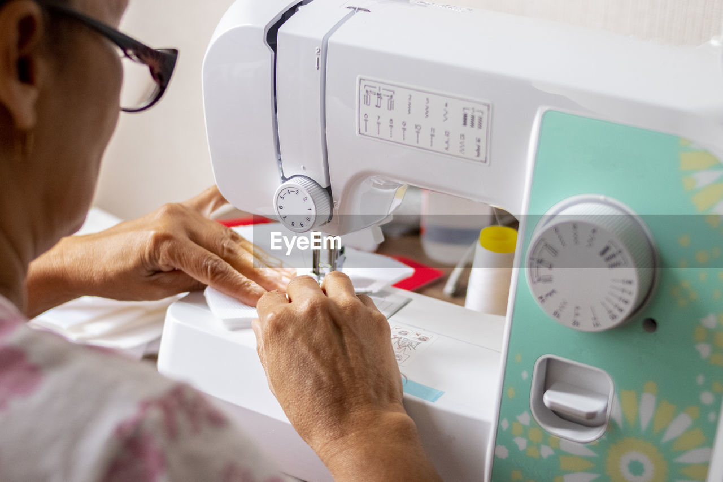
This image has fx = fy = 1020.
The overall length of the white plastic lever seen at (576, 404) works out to 2.6 centimeters.
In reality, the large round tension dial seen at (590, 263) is 5.1 centimeters wide.
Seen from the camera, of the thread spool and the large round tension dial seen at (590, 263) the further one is the thread spool.
